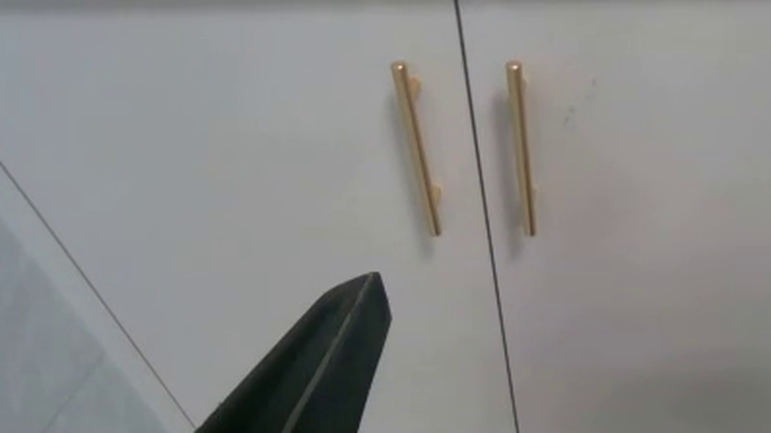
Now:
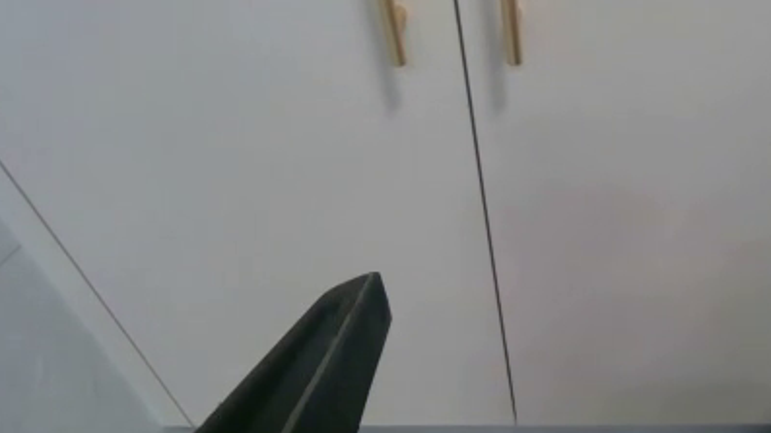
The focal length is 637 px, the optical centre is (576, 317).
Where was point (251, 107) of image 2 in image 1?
[309, 255]
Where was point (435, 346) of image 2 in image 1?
[457, 428]
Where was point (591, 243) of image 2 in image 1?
[593, 352]
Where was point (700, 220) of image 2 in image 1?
[686, 335]
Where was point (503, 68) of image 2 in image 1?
[521, 229]
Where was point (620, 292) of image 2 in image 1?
[618, 388]
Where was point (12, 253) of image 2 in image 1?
[99, 360]
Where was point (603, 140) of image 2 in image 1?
[603, 279]
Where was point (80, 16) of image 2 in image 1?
[174, 193]
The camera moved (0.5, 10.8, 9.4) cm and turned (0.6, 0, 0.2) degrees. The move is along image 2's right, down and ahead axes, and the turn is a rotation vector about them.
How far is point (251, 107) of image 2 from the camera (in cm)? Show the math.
Same point in image 1: (309, 255)
Lens distortion: small
Corrected for the turn = (309, 255) rotated by (-0.6, 0, -0.2) degrees = (309, 263)
Shift in y = 263 - 107 = 156 px
Pixels from centre = 263 - 317 = -54 px
Depth = (focal length · move down - pixels from centre · move ahead) / shift = (637 · 10.8 - (-54) · 9.4) / 156 = (6879.6 - (-507.6)) / 156 = 7387.2 / 156 = 47.4 cm
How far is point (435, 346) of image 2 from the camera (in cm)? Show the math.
Same point in image 1: (457, 428)
Lens distortion: small
Corrected for the turn = (457, 428) rotated by (-0.6, 0, -0.2) degrees = (457, 435)
Shift in y = 435 - 346 = 89 px
Pixels from centre = 435 - 317 = 118 px
Depth = (focal length · move down - pixels from centre · move ahead) / shift = (637 · 10.8 - 118 · 9.4) / 89 = (6879.6 - 1109.2) / 89 = 5770.4 / 89 = 64.8 cm
